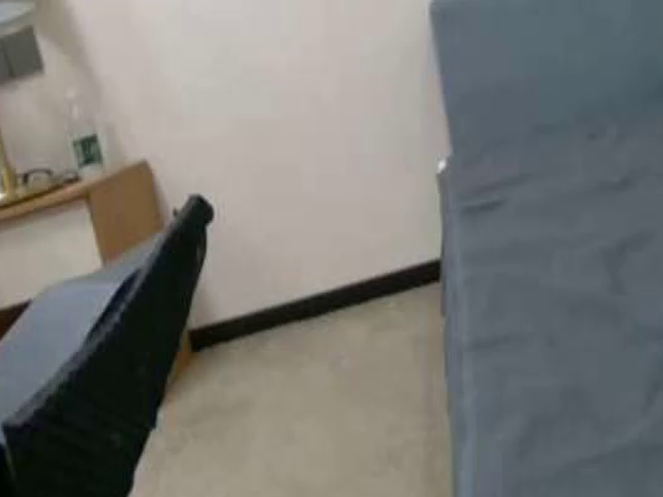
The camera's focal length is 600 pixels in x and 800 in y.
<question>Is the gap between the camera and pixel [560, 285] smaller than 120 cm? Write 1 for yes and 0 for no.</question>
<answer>1</answer>
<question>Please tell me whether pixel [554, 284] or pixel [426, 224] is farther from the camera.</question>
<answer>pixel [426, 224]</answer>
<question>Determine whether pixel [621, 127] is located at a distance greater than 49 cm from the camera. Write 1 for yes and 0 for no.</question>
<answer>1</answer>
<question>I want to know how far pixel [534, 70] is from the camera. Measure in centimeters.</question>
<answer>133 cm</answer>
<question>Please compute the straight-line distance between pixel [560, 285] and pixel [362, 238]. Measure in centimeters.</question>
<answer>111 cm</answer>
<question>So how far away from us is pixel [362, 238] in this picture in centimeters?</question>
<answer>165 cm</answer>
